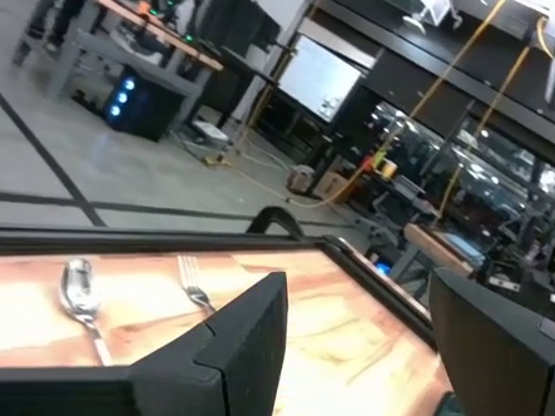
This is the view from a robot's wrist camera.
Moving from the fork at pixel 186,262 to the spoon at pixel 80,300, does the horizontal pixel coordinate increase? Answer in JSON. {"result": "no"}
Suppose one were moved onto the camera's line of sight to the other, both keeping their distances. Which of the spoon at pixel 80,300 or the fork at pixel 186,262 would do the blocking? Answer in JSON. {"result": "the spoon"}
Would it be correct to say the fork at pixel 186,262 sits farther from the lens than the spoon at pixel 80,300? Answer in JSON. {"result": "yes"}
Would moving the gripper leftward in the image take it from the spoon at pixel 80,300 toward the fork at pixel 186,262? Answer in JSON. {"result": "no"}
